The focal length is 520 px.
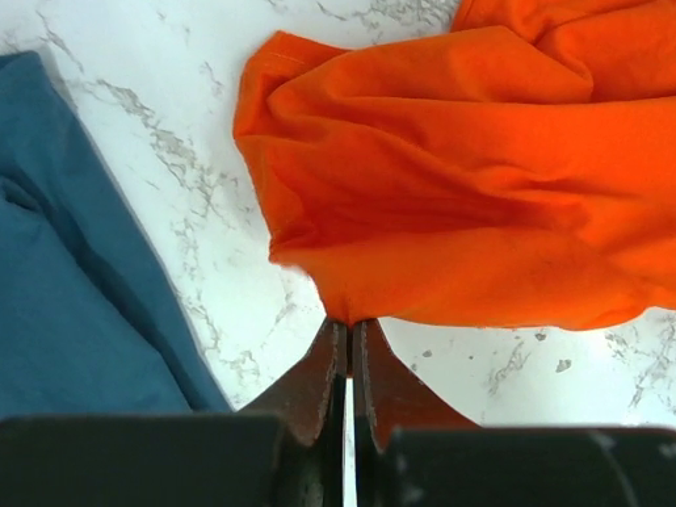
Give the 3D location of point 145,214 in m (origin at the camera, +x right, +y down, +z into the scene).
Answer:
(-0.112, -0.022, 0.303)

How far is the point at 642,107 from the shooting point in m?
0.251

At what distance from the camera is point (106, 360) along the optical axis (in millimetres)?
292

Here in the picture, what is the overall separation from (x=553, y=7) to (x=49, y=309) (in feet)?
1.031

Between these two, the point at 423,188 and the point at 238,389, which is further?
the point at 238,389

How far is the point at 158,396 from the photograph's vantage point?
0.300 meters

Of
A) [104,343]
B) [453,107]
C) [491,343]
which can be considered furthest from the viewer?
[491,343]

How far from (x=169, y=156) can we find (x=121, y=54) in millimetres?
60

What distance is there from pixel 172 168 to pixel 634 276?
0.861ft

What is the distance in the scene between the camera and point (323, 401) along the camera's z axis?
8.4cm

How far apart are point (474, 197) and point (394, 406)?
188 mm

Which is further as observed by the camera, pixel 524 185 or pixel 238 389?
pixel 238 389

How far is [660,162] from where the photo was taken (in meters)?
0.256

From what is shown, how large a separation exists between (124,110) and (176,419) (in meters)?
0.292

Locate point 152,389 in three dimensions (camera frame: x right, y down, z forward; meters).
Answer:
(-0.107, 0.078, 0.299)

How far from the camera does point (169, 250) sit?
30.7 cm

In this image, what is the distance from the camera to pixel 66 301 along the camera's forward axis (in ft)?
0.925

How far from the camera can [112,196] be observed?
0.292 m

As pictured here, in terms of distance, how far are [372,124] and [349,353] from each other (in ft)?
0.547

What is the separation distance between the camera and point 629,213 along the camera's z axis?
26.2cm

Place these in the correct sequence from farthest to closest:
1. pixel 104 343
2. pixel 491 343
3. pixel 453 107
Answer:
pixel 491 343
pixel 104 343
pixel 453 107

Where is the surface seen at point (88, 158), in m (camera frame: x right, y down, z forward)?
(-0.136, -0.052, 0.285)

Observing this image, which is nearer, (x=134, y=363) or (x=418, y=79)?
(x=418, y=79)
